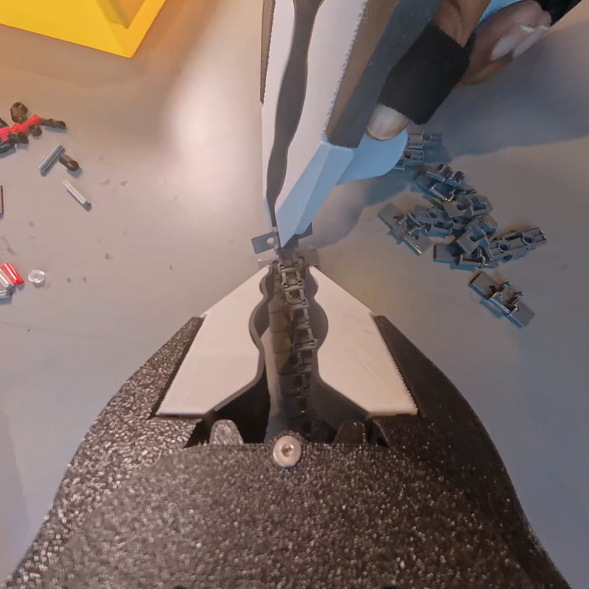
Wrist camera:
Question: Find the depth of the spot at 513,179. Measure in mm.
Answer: 169 mm

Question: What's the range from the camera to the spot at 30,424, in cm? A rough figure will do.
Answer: 14 cm

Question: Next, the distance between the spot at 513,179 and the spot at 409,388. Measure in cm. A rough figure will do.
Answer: 19 cm

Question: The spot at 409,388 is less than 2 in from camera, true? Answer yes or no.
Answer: No

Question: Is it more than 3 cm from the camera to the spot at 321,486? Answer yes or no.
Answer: Yes

